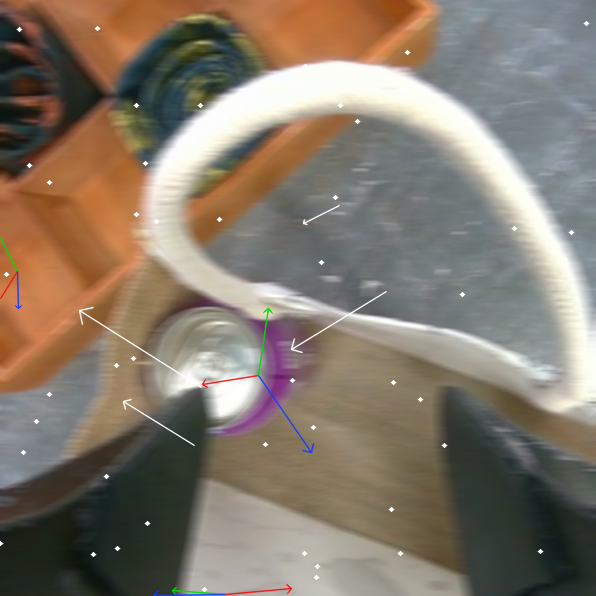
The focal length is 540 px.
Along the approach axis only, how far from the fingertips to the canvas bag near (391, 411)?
9.2cm

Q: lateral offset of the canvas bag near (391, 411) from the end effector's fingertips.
4.1cm to the right

